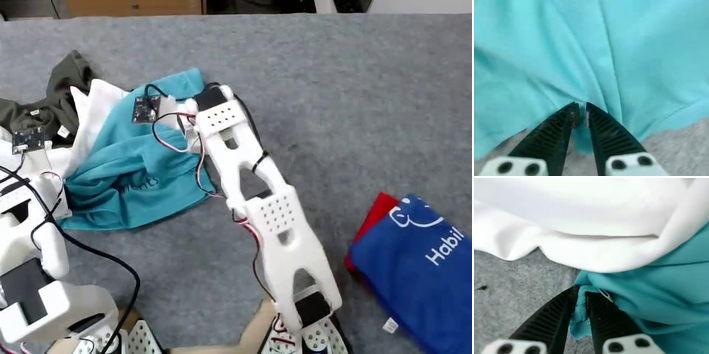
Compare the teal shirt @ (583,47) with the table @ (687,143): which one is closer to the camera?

teal shirt

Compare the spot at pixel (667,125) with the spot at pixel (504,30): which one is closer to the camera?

spot at pixel (504,30)

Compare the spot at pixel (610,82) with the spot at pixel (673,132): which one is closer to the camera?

spot at pixel (610,82)

